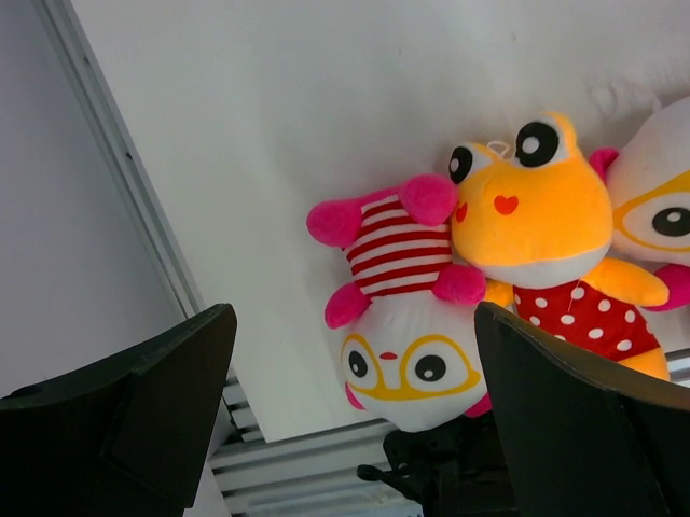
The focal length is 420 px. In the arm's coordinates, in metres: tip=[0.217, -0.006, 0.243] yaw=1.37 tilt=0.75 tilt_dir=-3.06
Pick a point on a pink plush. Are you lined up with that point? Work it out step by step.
Pink plush: at (391, 228)
Spot straight below the gripper: (412, 252)
Offset right in the image ≈ -0.016 m
Offset up in the image ≈ 0.016 m
Image right, in the arm's axes = (cos(yaw), sin(yaw)) = (cos(1.37), sin(1.37)) = (0.199, 0.980)
Image up, in the arm's axes = (-sin(yaw), cos(yaw)) = (-0.980, 0.199)
Move = offset right * image right + offset up * image up = -0.016 * (0.199, 0.980) + 0.016 * (-0.980, 0.199) = (-0.019, -0.012) m
New position = tip + move = (0.217, -0.006) + (-0.019, -0.012) = (0.198, -0.018) m
Distance to move = sqrt((-0.019)^2 + (-0.012)^2) = 0.022 m
Lined up (within 0.02 m)? 0.022 >= 0.02, so no
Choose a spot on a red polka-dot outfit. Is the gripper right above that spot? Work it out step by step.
Red polka-dot outfit: at (574, 311)
Spot straight below the gripper: (412, 252)
Offset right in the image ≈ 0.110 m
Offset up in the image ≈ -0.037 m
Image right, in the arm's axes = (cos(yaw), sin(yaw)) = (cos(1.37), sin(1.37)) = (0.199, 0.980)
Image up, in the arm's axes = (-sin(yaw), cos(yaw)) = (-0.980, 0.199)
Move = offset right * image right + offset up * image up = 0.110 * (0.199, 0.980) + (-0.037) * (-0.980, 0.199) = (0.058, 0.100) m
New position = tip + move = (0.217, -0.006) + (0.058, 0.100) = (0.275, 0.094) m
Distance to move = sqrt(0.058^2 + 0.100^2) = 0.116 m
Lined up (within 0.02 m)? 0.116 >= 0.02, so no
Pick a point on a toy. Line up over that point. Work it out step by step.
Toy: at (533, 221)
Spot straight below the gripper: (412, 252)
Offset right in the image ≈ 0.077 m
Offset up in the image ≈ 0.025 m
Image right, in the arm's axes = (cos(yaw), sin(yaw)) = (cos(1.37), sin(1.37)) = (0.199, 0.980)
Image up, in the arm's axes = (-sin(yaw), cos(yaw)) = (-0.980, 0.199)
Move = offset right * image right + offset up * image up = 0.077 * (0.199, 0.980) + 0.025 * (-0.980, 0.199) = (-0.009, 0.080) m
New position = tip + move = (0.217, -0.006) + (-0.009, 0.080) = (0.208, 0.074) m
Distance to move = sqrt((-0.009)^2 + 0.080^2) = 0.081 m
Lined up before the move (within 0.02 m)? 0.081 >= 0.02, so no
